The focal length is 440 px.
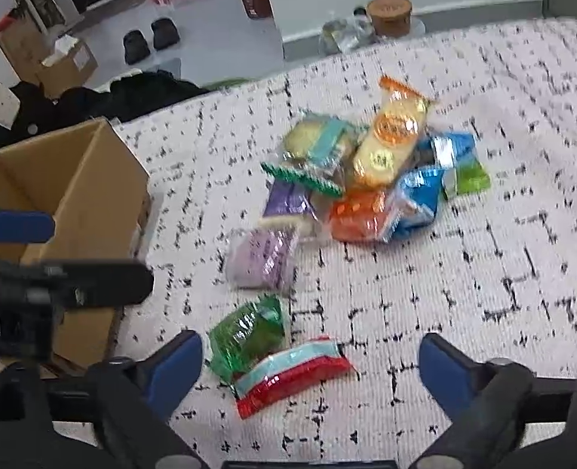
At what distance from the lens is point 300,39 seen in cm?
137.8

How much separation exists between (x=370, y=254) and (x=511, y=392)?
231mm

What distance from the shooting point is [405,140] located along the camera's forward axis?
0.311 meters

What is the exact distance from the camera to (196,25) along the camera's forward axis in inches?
73.03

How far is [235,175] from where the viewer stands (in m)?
0.403

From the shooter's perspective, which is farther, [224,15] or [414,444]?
[224,15]

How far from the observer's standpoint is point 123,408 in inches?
2.86

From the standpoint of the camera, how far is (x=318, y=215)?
317 millimetres

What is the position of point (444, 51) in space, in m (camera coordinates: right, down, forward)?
(0.155, -0.184, 0.402)

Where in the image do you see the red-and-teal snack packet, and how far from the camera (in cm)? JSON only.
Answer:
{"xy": [292, 376], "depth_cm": 24.6}

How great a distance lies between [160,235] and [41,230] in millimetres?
179

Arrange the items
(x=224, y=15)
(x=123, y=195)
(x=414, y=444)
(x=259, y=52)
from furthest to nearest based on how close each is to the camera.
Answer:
(x=224, y=15), (x=259, y=52), (x=123, y=195), (x=414, y=444)

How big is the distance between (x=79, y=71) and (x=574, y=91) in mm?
1986

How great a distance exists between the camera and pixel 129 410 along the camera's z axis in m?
0.073

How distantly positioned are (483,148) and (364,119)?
0.111 metres

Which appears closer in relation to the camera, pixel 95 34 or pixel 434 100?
pixel 434 100

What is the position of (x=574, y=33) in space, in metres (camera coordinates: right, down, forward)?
(0.299, -0.213, 0.366)

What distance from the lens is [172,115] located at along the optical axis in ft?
1.609
